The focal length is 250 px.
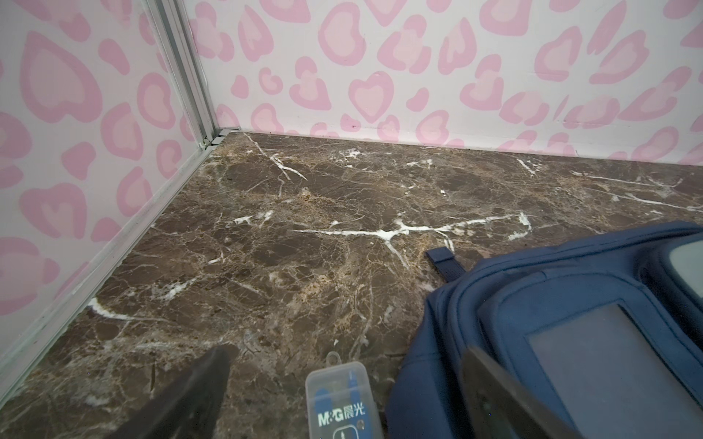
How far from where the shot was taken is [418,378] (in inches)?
5.53

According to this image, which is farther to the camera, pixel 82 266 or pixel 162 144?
pixel 162 144

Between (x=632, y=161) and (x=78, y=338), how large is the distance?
72.9 centimetres

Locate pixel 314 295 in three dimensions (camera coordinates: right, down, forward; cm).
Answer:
(-2.5, 6.4, 22.1)

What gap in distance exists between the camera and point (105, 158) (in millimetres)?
295

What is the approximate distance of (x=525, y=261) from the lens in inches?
7.16

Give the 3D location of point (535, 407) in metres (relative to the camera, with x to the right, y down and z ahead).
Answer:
(0.049, 0.045, 0.062)

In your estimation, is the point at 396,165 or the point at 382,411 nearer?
the point at 382,411

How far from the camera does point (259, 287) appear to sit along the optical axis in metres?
0.22

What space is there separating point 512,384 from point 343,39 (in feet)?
1.37

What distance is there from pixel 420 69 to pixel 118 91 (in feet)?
1.34

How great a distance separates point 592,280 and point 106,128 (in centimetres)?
48.4

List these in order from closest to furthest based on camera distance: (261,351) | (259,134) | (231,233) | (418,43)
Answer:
1. (261,351)
2. (231,233)
3. (418,43)
4. (259,134)

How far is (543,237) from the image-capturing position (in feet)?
0.91

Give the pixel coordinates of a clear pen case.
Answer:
(339, 402)

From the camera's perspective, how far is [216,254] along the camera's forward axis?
24.8 centimetres

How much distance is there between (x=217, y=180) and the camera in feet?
1.08

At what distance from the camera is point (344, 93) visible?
0.41 m
